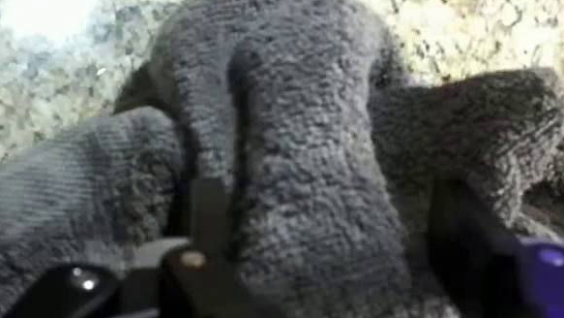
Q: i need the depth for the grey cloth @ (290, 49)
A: ~19.6 centimetres
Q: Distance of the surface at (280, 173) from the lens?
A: ~16.9 centimetres
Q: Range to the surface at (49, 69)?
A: ~24.9 centimetres
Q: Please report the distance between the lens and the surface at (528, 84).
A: ~20.1 centimetres
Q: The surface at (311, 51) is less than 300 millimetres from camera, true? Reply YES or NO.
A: YES
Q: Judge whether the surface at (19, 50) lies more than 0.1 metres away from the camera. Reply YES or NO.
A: YES
